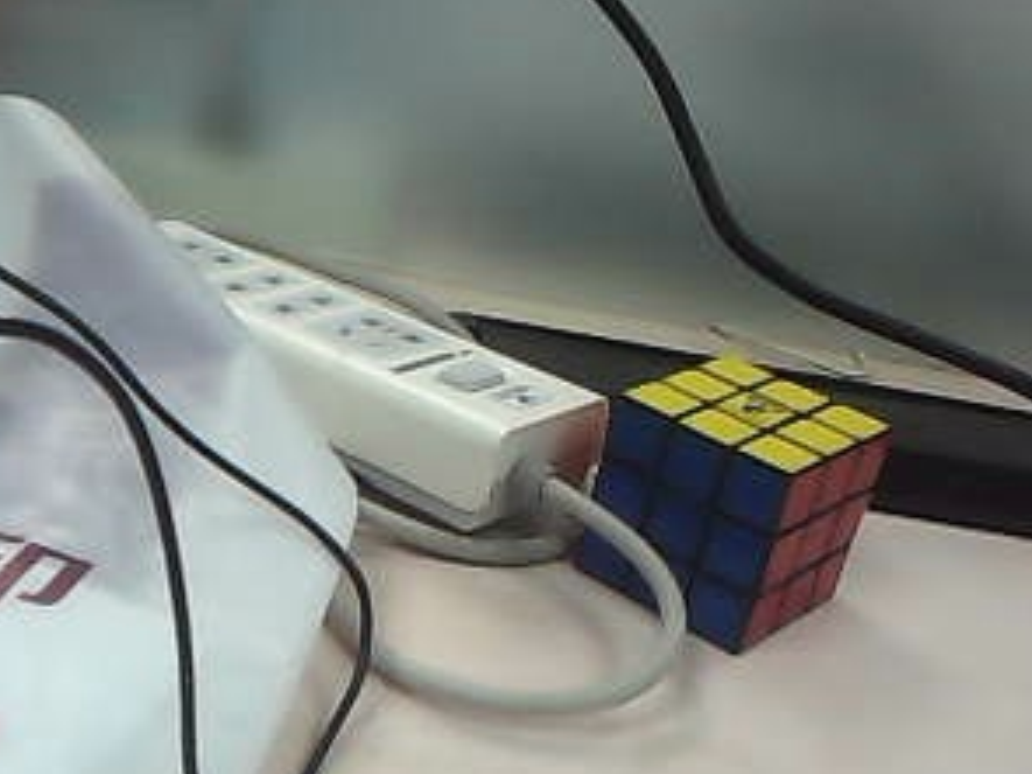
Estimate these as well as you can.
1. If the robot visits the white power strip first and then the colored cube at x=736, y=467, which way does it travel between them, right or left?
Right.
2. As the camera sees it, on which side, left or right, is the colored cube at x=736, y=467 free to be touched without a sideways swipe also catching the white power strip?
Right.
